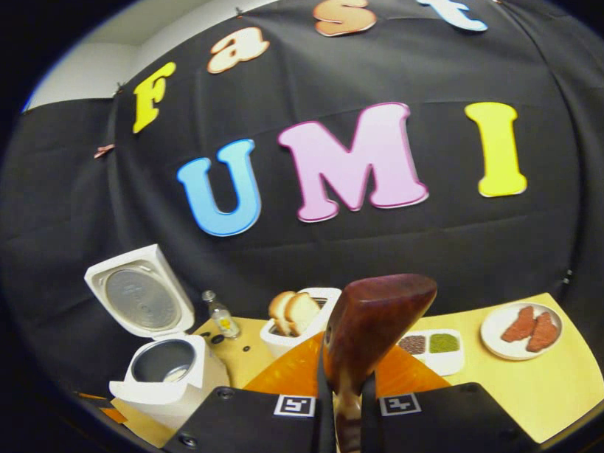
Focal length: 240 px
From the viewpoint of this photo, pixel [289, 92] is 0.56 m away.
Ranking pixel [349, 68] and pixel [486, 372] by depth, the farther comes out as pixel [349, 68].
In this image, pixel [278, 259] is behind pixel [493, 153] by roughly 0.26 m.
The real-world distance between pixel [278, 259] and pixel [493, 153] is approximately 0.71 m.
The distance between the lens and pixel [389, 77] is 0.48 m.
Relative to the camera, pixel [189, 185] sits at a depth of 0.71 m.
